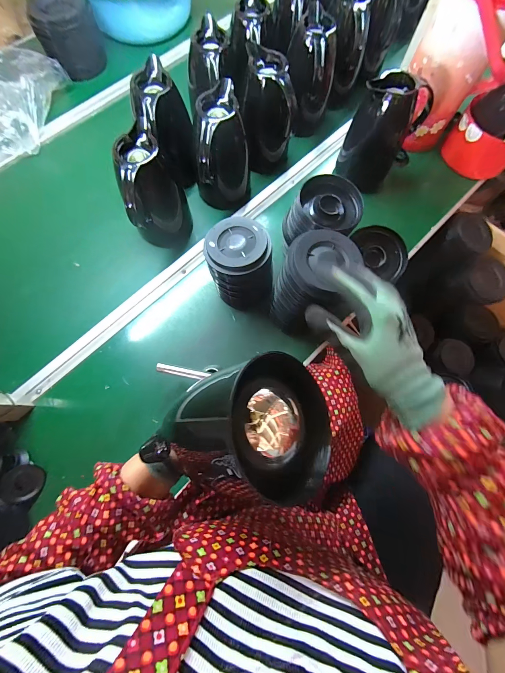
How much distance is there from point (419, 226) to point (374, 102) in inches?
11.69

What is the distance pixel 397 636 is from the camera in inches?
8.51

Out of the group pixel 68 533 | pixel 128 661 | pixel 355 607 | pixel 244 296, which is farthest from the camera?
pixel 244 296

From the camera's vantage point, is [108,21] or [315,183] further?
[108,21]

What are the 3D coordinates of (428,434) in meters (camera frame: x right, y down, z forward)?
(0.159, 0.089, 0.249)

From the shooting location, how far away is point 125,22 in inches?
31.00

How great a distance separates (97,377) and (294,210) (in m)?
0.510

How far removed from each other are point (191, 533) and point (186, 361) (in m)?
0.354

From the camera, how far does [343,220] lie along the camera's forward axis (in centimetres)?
52.7

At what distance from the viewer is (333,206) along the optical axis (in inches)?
20.40

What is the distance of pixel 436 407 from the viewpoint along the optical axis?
0.256 m

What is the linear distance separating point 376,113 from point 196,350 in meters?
0.619

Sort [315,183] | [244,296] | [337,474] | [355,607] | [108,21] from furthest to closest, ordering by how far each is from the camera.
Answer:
[108,21]
[244,296]
[315,183]
[337,474]
[355,607]

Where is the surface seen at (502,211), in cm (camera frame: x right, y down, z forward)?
(139.6, -69.8, 153.6)

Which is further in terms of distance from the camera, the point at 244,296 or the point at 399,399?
the point at 244,296

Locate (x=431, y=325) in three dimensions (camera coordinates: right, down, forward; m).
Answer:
(0.551, -0.035, 0.847)

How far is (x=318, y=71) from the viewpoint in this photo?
1.925 feet

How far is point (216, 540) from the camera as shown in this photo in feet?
0.865

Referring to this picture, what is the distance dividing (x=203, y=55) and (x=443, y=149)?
0.645 m

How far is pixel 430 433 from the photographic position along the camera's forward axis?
24.8 cm

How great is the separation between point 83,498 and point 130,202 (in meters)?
0.449

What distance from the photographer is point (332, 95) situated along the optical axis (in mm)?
767
